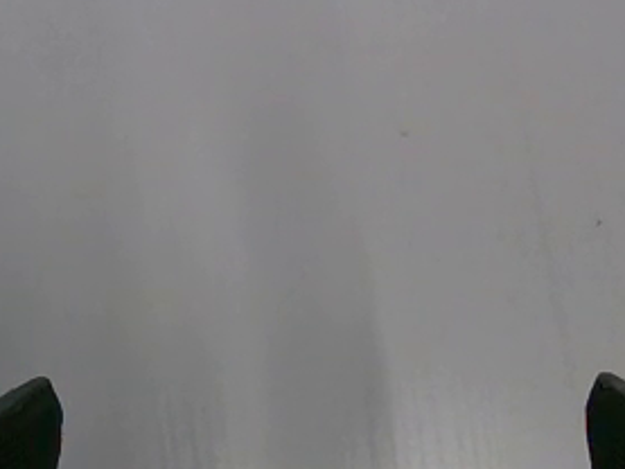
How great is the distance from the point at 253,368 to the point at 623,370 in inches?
4.33

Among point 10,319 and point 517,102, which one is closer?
point 10,319

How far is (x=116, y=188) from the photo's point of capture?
0.24 meters

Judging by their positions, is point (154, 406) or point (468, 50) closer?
point (154, 406)

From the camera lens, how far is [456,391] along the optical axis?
243mm

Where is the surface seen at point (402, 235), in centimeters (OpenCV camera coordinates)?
(2.6, 0.1, 25.3)

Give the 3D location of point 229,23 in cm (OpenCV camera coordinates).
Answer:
(-2.4, -6.1, 26.2)

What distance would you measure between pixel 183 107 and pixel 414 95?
0.07 meters

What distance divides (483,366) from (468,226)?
0.04m

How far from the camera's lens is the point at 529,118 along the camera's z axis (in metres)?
0.27

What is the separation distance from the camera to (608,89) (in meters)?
0.28

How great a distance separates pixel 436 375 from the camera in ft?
0.80

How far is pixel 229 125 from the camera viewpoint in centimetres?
25.2

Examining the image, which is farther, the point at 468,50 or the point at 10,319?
the point at 468,50

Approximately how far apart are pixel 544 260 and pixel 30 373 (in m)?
0.15

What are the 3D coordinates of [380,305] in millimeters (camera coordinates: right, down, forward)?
(19, 20, 245)

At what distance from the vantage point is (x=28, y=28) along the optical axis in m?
0.25

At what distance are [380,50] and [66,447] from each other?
145 mm

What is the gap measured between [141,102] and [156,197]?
2.8cm

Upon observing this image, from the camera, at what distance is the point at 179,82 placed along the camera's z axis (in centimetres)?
25.3

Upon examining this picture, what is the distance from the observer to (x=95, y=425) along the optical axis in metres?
0.22
